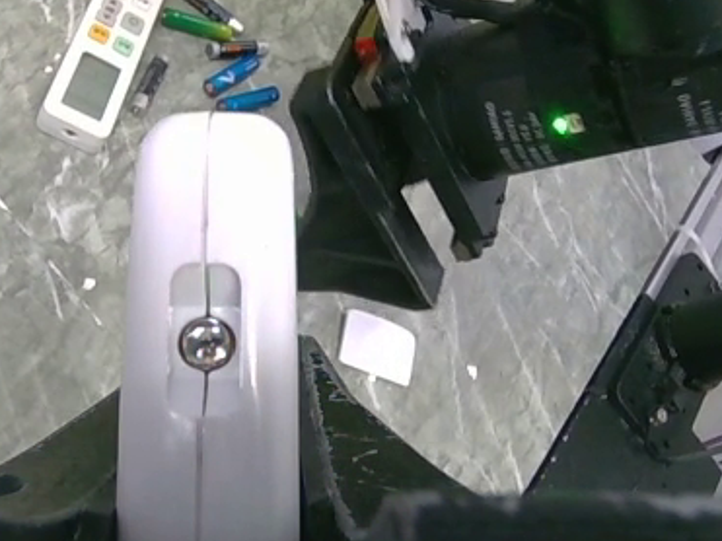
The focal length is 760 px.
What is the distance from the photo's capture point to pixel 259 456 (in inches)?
2.72

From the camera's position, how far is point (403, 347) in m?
0.457

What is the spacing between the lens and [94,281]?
362 mm

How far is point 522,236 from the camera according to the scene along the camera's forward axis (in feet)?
1.862

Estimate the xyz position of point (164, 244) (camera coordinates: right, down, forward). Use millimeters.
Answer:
(-19, -3, 74)

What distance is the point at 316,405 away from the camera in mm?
104

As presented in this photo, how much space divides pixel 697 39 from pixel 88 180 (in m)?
0.286

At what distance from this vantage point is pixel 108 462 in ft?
0.269

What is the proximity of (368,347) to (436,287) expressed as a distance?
14.8 centimetres

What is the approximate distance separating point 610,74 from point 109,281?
0.244 metres

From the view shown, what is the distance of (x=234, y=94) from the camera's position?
459mm

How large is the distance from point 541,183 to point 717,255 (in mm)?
218

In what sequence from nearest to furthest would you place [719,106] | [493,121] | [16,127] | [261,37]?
[719,106]
[493,121]
[16,127]
[261,37]

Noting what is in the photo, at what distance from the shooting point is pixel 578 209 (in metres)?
0.621

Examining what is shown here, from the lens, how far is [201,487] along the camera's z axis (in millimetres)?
67

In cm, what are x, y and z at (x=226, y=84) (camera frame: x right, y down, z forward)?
(-8.0, -11.1, 44.7)

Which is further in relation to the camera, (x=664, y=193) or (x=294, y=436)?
(x=664, y=193)

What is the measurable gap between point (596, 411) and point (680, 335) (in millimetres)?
105

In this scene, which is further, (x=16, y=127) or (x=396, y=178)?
(x=16, y=127)

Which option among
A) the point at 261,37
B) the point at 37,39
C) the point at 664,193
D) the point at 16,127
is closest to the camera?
the point at 16,127

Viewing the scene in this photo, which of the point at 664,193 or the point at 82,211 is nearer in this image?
the point at 82,211

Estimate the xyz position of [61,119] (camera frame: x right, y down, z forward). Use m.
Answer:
(-0.148, -0.075, 0.362)

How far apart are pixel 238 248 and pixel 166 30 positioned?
16.09 inches
